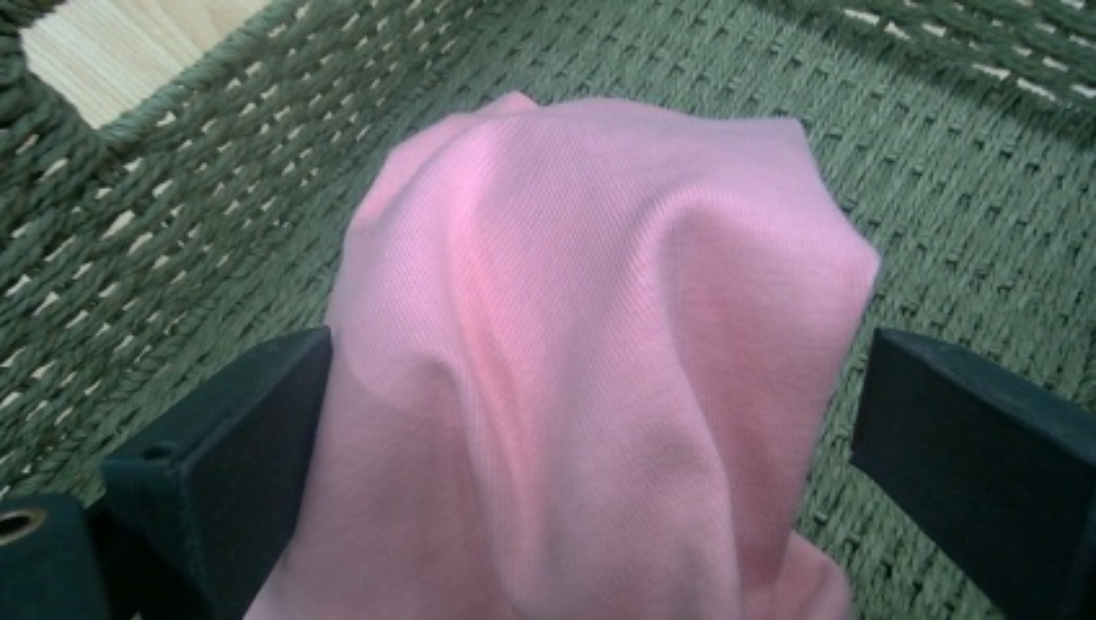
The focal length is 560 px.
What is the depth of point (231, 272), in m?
0.194
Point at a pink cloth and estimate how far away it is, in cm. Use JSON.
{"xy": [598, 298], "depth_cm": 7.7}
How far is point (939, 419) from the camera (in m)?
0.075
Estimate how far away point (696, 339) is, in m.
0.076
